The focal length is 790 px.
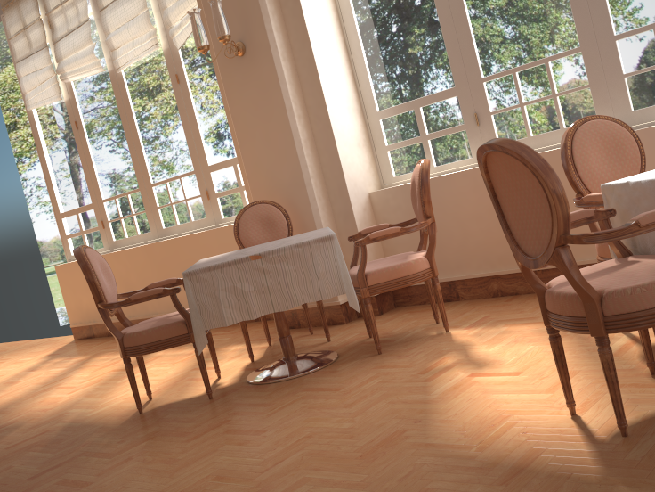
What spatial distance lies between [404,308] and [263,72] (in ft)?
5.97

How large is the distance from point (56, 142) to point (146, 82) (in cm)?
169

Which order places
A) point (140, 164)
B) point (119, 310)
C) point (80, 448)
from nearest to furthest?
1. point (80, 448)
2. point (119, 310)
3. point (140, 164)

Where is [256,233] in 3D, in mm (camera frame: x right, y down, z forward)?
(-460, -85, 5147)

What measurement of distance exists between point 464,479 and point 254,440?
3.73 feet

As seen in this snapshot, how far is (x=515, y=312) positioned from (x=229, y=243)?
2792 millimetres

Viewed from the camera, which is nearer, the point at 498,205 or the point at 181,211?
the point at 498,205

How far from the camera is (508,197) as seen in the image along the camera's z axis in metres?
2.45

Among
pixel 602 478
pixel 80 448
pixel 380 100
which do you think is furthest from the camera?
pixel 380 100

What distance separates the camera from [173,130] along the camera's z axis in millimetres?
6764

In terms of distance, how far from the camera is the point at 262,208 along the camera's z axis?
5171 millimetres

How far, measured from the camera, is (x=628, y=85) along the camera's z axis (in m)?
4.17

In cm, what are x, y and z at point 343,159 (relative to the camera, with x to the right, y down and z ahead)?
(10, -56, 516)

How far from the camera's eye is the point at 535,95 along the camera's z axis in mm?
4528

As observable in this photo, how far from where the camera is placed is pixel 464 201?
15.8 ft

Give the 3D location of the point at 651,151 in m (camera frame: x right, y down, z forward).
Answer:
(1.67, -0.48, 4.01)

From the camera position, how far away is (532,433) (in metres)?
2.50

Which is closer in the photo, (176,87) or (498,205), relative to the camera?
(498,205)

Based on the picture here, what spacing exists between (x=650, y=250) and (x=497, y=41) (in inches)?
91.1

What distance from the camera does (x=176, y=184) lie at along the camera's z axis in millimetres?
6902

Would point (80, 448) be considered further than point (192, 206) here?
No

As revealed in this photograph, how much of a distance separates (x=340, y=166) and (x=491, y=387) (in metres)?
2.39

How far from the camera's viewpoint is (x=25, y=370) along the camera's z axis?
7.00 meters
